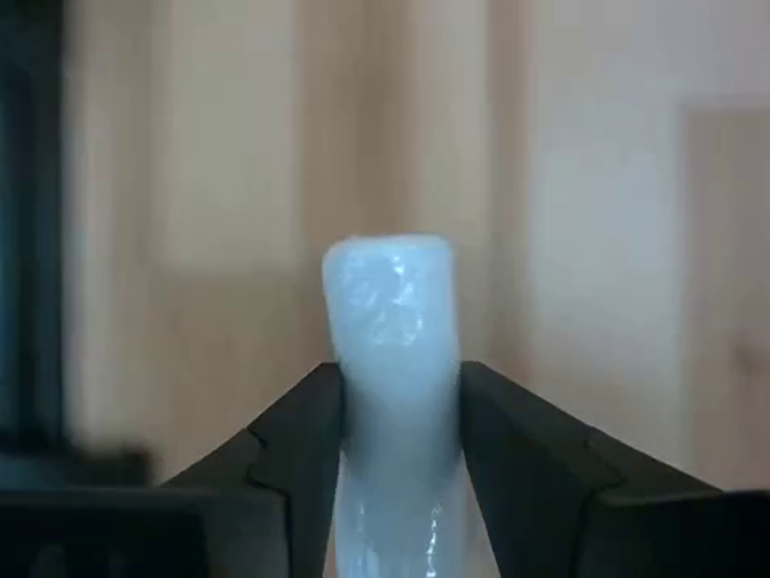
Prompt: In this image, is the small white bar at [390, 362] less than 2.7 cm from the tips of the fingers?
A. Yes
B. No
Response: A

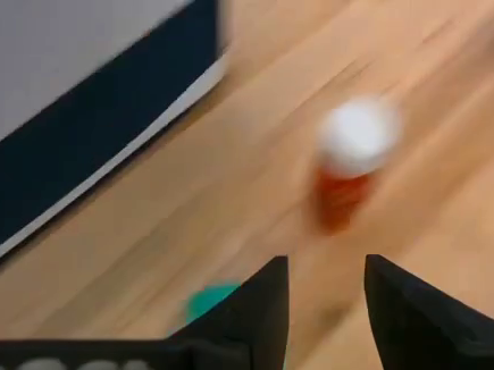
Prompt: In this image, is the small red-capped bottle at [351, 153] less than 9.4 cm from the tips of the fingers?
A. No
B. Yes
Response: B

